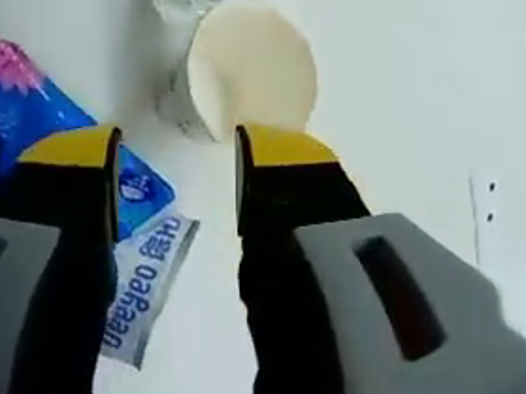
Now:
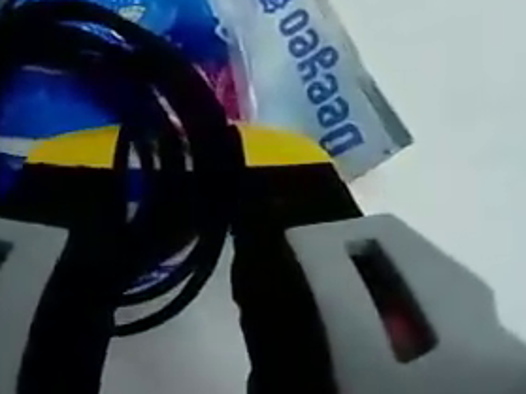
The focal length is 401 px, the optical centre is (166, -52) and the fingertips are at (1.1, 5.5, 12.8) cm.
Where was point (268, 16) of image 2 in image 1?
[139, 254]
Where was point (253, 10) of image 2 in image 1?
[133, 242]
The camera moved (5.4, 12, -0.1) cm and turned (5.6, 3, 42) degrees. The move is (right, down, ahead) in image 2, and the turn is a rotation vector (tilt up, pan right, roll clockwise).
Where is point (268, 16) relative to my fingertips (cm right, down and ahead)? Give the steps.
Match in image 1: (139, 254)
Lens distortion: too large to triangulate
Depth: about 14.9 cm
Right of the camera = (x - centre x) * depth / focal length = (268 - 166) * 14.9 / 401 = 3.8 cm
Down from the camera = (y - centre y) * depth / focal length = (16 - (-52)) * 14.9 / 401 = 2.5 cm
Offset = (right, down, depth) - fingertips = (3.8, 2.5, 14.9) - (1.1, 5.5, 12.8) = (2.7, -3.0, 2.1) cm
Would the fingertips close on that exact spot? no
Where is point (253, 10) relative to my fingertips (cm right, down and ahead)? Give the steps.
Match in image 1: (133, 242)
Lens distortion: too large to triangulate
Depth: about 15.3 cm
Right of the camera = (x - centre x) * depth / focal length = (253 - 166) * 15.3 / 401 = 3.3 cm
Down from the camera = (y - centre y) * depth / focal length = (10 - (-52)) * 15.3 / 401 = 2.4 cm
Offset = (right, down, depth) - fingertips = (3.3, 2.4, 15.3) - (1.1, 5.5, 12.8) = (2.2, -3.1, 2.5) cm
Would the fingertips close on that exact spot? no
